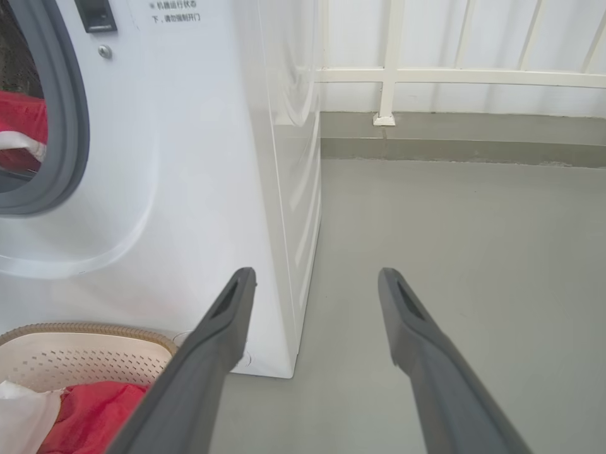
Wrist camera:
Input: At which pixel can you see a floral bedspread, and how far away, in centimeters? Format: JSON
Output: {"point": null, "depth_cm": null}
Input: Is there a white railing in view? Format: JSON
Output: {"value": true}
